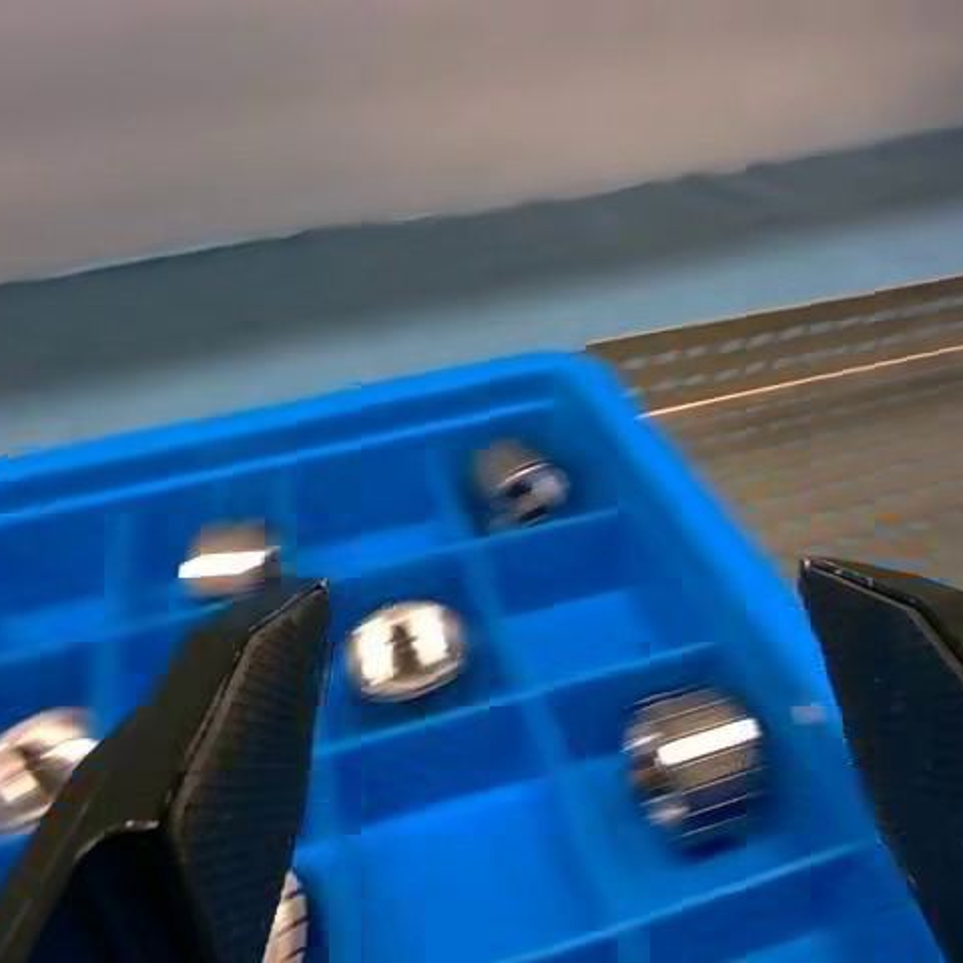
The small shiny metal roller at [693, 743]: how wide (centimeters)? Around 3.2 cm across.
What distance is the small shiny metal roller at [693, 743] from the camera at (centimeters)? About 19.1 cm.
